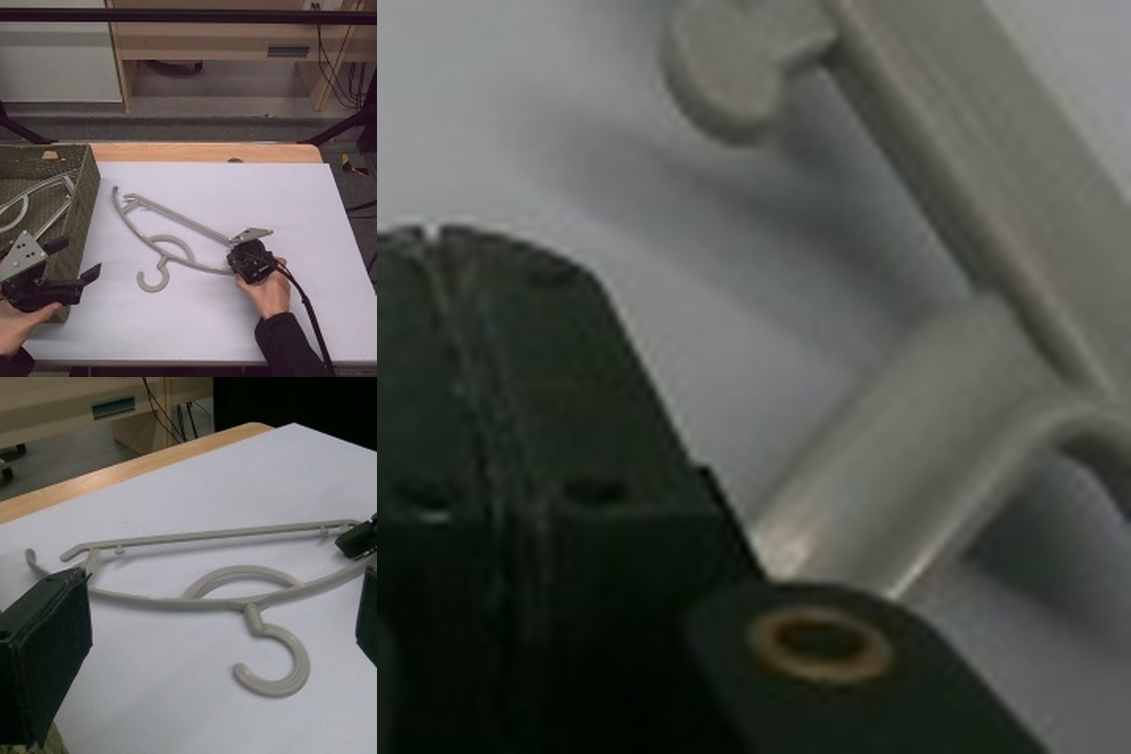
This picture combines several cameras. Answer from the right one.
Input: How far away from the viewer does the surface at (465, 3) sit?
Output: 4.9 in
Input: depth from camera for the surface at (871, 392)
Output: 3.9 in
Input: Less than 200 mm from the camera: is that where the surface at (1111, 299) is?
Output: yes
